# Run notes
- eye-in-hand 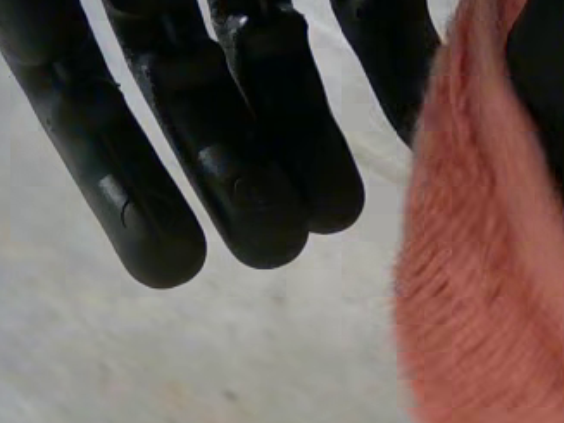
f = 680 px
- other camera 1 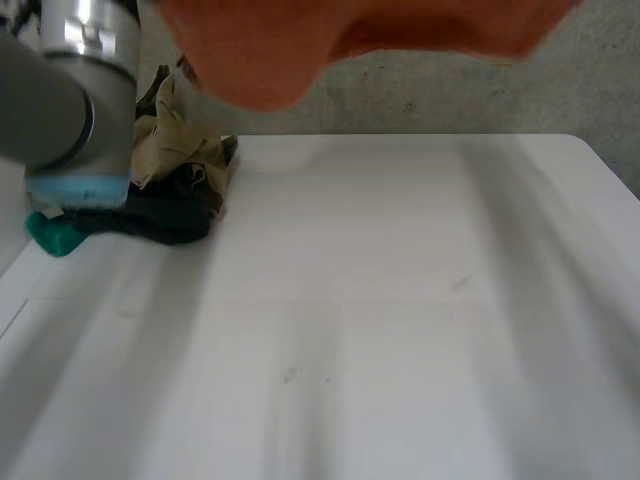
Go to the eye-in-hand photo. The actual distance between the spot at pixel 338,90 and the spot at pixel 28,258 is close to 39.7 centimetres.
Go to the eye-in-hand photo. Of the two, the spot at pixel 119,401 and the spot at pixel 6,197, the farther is the spot at pixel 6,197.
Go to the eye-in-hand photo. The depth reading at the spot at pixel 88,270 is 75.4 centimetres.
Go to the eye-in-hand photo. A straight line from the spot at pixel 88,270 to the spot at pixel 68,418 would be 16.1 centimetres long.
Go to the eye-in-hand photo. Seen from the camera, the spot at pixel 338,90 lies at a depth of 74.6 centimetres.
